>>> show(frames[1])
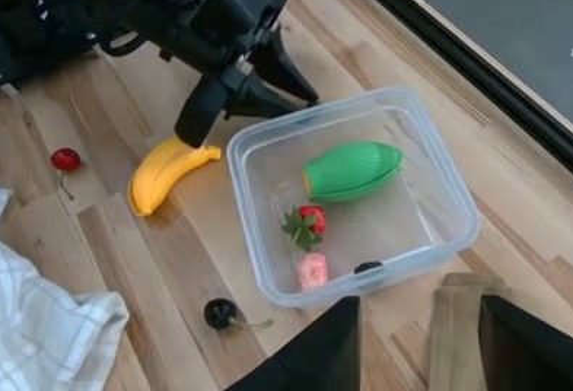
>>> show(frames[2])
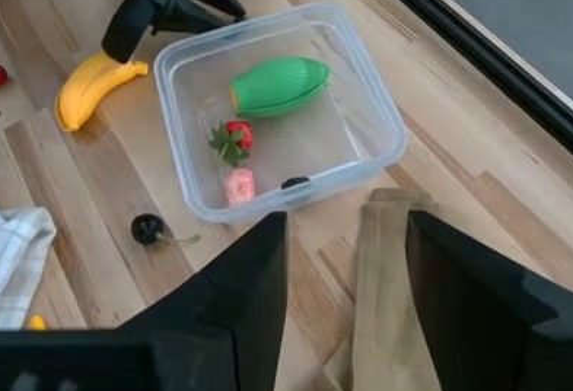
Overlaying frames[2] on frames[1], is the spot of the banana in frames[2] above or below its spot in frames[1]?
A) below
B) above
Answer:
B
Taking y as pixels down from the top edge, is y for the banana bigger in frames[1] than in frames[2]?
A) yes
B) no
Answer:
A
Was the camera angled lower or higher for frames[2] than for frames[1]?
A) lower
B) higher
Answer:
A
